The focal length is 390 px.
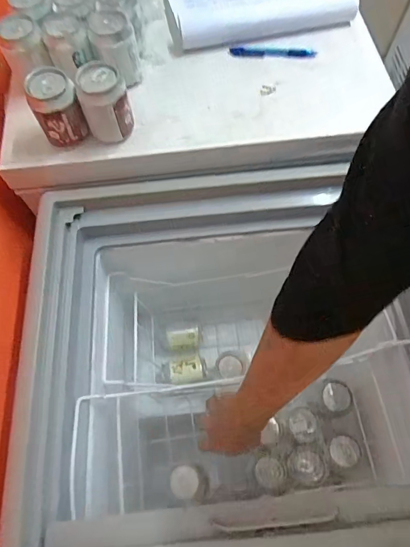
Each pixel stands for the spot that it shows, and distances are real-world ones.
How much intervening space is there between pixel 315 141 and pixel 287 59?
15.4cm

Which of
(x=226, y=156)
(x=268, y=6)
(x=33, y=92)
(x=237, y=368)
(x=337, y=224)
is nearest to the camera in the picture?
(x=337, y=224)

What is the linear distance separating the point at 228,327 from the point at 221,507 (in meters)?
0.502

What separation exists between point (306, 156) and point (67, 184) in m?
0.368

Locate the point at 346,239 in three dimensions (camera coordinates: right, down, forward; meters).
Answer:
(0.126, -0.031, 0.349)

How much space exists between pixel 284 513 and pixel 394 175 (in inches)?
13.78

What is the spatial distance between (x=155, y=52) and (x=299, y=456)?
2.296ft

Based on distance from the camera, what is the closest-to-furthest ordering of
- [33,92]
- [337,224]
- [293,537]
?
[337,224] < [293,537] < [33,92]

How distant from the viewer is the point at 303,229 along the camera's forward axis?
23.80 inches

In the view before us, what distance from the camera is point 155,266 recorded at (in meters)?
0.664

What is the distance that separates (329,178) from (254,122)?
0.136 meters

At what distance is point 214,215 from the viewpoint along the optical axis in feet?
1.914

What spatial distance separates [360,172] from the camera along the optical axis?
0.307 meters

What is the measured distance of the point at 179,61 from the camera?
1.994 feet

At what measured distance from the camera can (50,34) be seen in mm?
517

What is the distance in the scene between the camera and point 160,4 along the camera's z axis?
648mm

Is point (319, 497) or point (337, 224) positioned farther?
point (319, 497)

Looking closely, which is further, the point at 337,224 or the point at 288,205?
the point at 288,205

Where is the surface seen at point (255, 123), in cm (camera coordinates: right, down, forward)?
(7.3, -21.7, 55.7)

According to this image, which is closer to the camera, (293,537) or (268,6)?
(293,537)

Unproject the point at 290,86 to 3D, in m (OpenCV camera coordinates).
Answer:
(0.130, -0.286, 0.586)

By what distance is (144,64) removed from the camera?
59.9 centimetres

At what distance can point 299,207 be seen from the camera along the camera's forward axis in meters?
0.584
